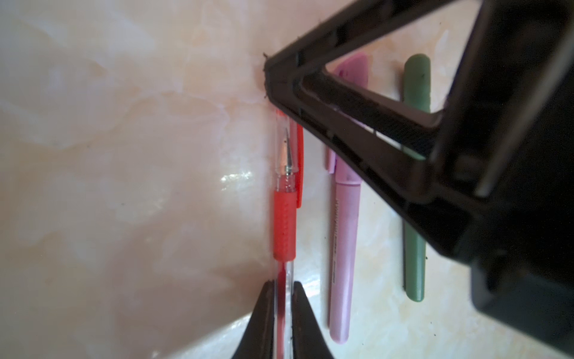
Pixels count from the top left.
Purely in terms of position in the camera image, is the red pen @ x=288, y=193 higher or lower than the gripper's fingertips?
Higher.
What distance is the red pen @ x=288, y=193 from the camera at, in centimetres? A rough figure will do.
Around 9 cm.
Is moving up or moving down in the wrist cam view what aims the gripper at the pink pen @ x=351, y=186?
Up.
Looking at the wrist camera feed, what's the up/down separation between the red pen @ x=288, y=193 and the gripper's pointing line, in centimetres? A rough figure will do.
4 cm up.
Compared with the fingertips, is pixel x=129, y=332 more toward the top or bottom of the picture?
Bottom.
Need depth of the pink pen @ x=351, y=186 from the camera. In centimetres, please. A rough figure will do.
Around 10 cm.
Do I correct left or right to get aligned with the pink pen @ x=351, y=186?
Right.
